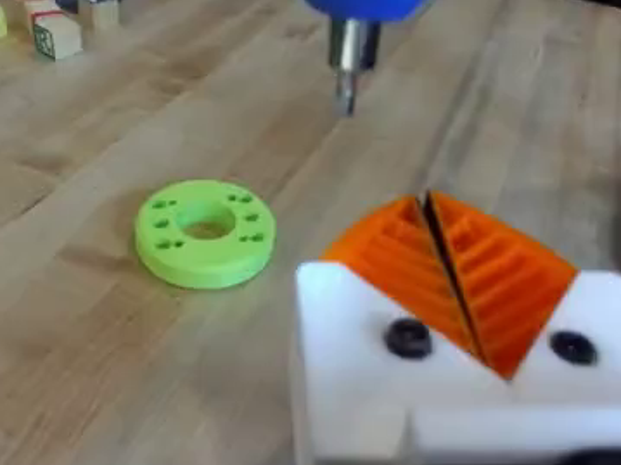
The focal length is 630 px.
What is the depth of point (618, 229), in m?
0.465
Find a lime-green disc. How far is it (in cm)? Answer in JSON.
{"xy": [204, 225], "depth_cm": 41.6}
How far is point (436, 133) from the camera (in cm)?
54.9
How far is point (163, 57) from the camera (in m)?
0.614
